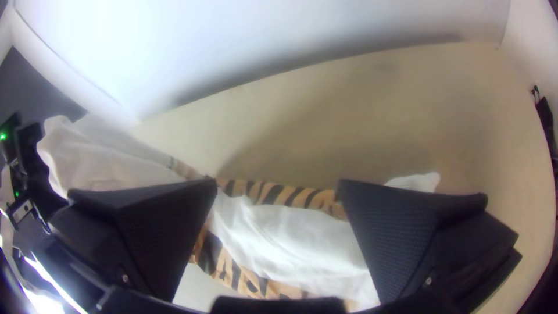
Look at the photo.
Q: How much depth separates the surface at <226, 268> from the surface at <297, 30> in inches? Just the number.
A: 9.6
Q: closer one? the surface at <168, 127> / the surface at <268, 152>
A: surface at <268, 152>
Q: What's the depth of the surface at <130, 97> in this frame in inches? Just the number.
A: 33.1
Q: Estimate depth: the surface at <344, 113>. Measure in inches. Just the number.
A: 11.3
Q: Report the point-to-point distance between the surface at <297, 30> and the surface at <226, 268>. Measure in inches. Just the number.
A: 21.4
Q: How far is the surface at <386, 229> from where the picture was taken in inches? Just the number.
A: 2.4
